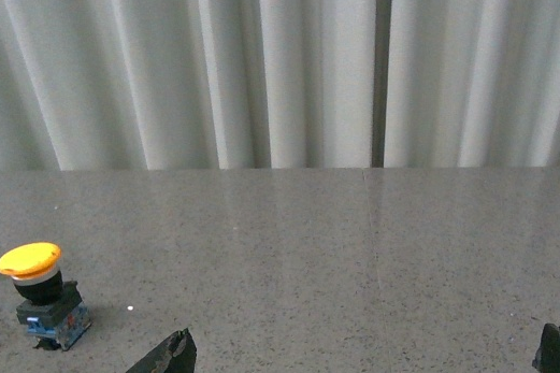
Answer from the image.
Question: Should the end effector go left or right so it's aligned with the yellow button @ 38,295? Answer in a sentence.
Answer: To center on the yellow button @ 38,295, the arm must translate left.

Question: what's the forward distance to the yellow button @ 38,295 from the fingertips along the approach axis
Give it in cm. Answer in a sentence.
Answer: The approach-axis offset between the TCP and the yellow button @ 38,295 is 16.7 centimeters.

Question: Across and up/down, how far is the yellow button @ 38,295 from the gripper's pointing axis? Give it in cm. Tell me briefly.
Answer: Move the gripper 20.9 centimeters left and 11.3 centimeters down.

